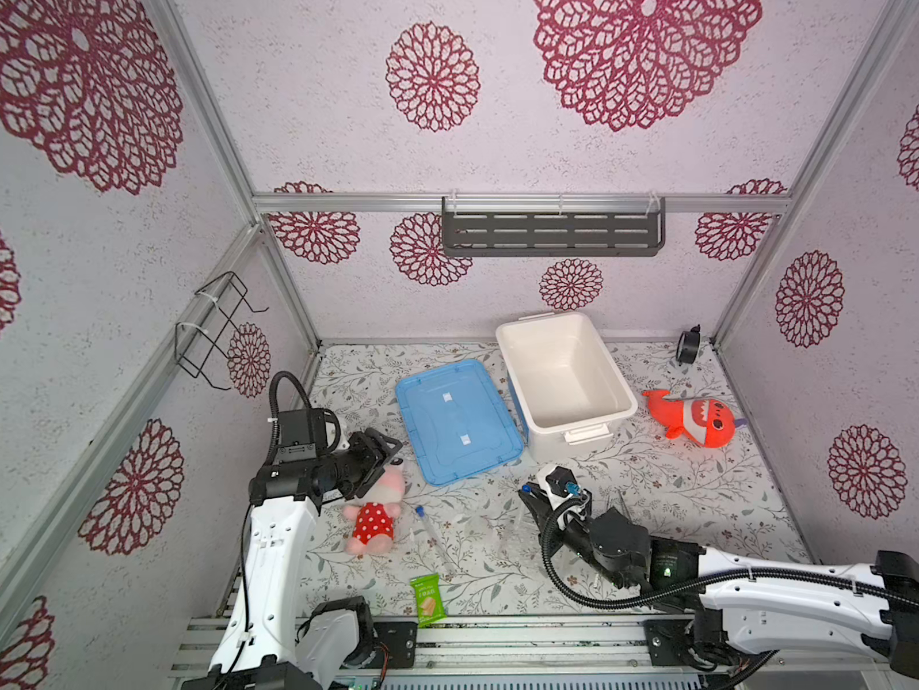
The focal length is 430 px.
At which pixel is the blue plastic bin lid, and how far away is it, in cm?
(457, 426), 106.6 cm
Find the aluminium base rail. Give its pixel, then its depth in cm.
(602, 647), 76.9 cm
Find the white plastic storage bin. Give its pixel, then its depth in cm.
(567, 385), 115.1 cm
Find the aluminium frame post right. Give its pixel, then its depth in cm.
(759, 286), 110.5 cm
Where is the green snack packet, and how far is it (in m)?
(430, 608), 0.785 m
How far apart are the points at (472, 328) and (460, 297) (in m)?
0.12
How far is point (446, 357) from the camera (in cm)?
120.7
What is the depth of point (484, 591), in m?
0.82
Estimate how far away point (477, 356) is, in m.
1.21
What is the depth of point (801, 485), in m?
0.96
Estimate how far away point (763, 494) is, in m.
0.94
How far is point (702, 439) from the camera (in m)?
0.96
